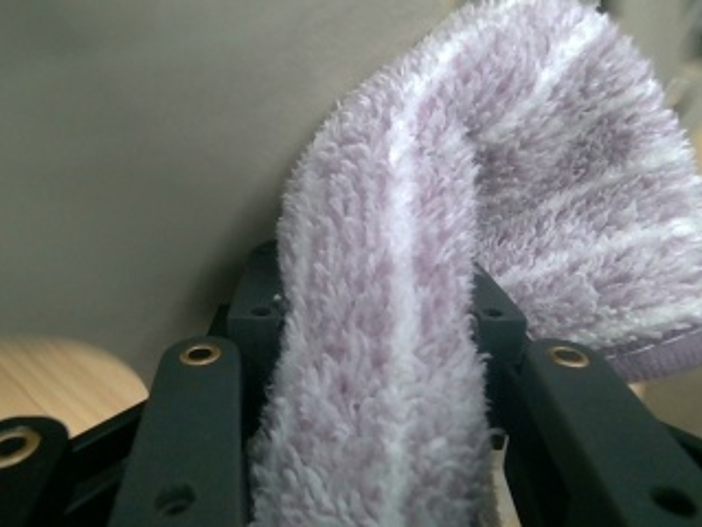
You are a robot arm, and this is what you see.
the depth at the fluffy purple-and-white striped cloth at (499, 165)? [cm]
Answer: 10.0cm
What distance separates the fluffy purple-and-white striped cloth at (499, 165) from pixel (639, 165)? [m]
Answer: 0.028m
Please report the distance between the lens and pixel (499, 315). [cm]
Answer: 7.8cm
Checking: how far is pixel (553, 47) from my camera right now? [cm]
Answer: 9.4cm
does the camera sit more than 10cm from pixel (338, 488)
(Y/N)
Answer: N
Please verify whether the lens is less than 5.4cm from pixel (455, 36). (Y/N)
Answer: N
